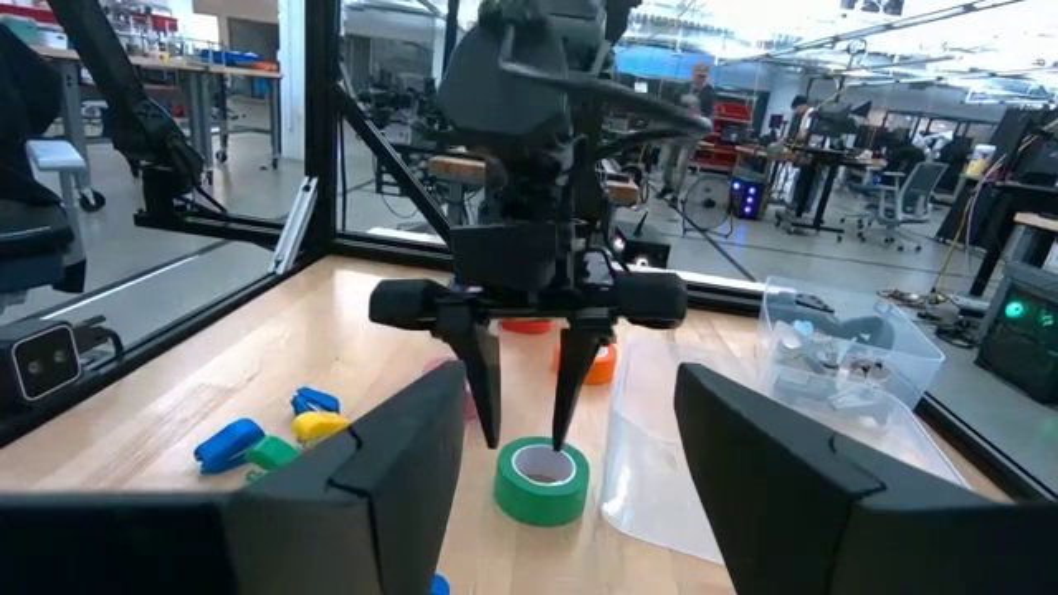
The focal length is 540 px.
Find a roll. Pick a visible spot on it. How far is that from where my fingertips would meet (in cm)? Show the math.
Where the fingertips would meet: pixel (580, 390), depth ≈ 10.9 cm
Roll: pixel (541, 476), depth ≈ 35.3 cm
Ahead = object depth − fingertip depth = 35.3 − 10.9 = 24.4 cm
Right of the fingertips ≈ -0.2 cm
Down from the fingertips ≈ 9.9 cm
Straight-line distance = √(ahead² + right² + down²) = √(24.4² + (-0.2)² + 9.9²) = 26.3 cm
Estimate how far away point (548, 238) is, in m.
0.259
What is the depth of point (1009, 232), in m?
3.425
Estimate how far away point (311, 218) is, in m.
0.754
